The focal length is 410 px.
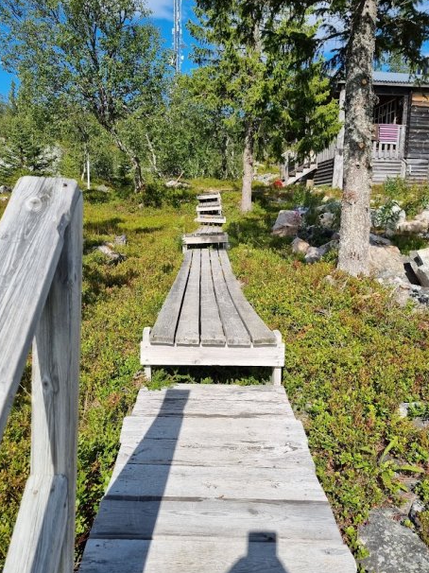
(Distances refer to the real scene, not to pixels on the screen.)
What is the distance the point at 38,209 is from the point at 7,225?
98 millimetres

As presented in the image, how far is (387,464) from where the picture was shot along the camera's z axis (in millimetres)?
3401

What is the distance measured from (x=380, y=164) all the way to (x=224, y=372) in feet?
63.4

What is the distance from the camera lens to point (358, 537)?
2835mm

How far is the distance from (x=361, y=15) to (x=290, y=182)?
2041 centimetres

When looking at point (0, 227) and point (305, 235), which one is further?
point (305, 235)

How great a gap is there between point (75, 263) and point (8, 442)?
2851mm

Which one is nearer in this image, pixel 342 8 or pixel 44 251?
pixel 44 251

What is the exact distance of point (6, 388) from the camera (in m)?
0.86

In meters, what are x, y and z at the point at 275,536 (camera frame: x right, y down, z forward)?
(0.35, 1.43, 2.33)

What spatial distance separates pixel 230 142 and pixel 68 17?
83.5 feet

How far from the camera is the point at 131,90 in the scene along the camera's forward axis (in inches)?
869

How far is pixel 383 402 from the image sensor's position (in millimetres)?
4221

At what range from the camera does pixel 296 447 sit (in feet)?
10.3

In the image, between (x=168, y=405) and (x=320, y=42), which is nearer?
(x=168, y=405)

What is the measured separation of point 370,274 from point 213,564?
7068 mm

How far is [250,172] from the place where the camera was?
61.4 ft

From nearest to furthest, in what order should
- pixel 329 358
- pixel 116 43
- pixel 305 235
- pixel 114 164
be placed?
pixel 329 358 < pixel 305 235 < pixel 116 43 < pixel 114 164

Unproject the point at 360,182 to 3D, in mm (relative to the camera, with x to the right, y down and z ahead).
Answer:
(2889, -2062, 8027)

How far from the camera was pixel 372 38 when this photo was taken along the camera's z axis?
7.94 metres

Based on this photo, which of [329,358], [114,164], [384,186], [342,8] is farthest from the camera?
[114,164]

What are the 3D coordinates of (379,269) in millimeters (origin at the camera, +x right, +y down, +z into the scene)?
(3451, -364, 8474)

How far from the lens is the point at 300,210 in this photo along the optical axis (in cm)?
1541
